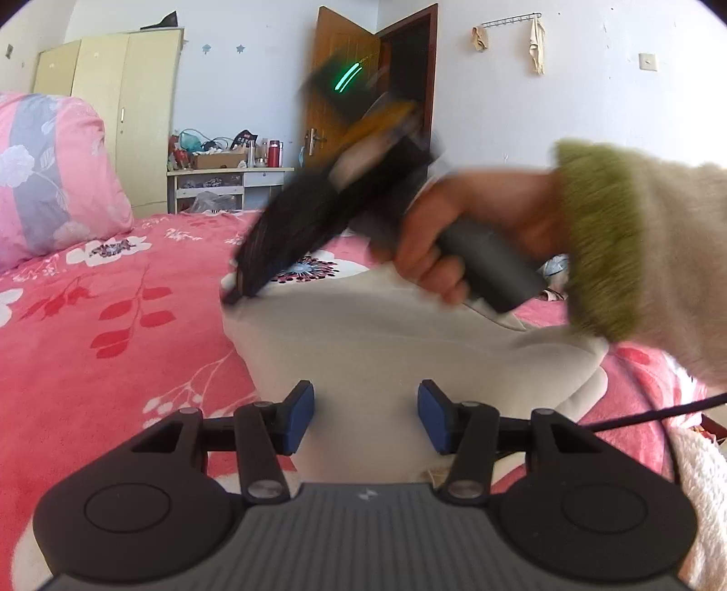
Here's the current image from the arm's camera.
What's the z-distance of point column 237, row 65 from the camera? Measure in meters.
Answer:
The camera is 1.96 metres from point column 237, row 65.
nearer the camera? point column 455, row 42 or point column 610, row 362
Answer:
That would be point column 610, row 362.
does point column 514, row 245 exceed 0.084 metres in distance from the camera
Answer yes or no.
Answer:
yes
